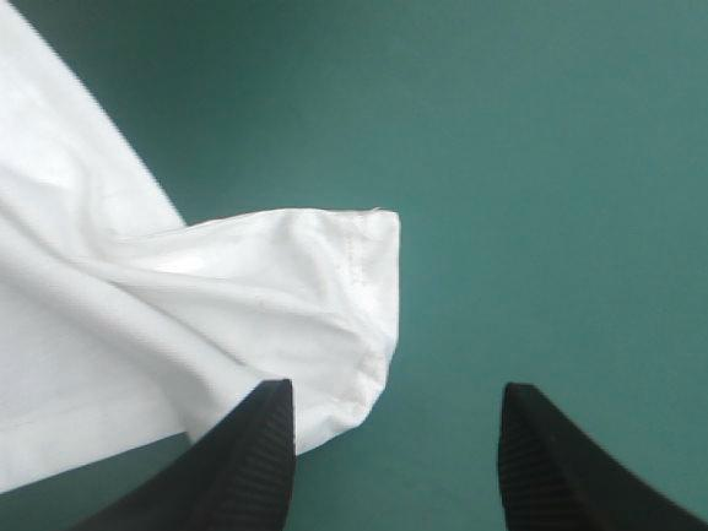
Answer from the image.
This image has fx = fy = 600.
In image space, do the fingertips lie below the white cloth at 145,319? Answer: yes
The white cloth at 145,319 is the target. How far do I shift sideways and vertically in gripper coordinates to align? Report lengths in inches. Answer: left: 3.6 in; down: 0.9 in
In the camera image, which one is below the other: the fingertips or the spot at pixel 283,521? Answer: the spot at pixel 283,521
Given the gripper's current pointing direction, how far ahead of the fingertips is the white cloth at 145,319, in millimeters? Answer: 96 mm
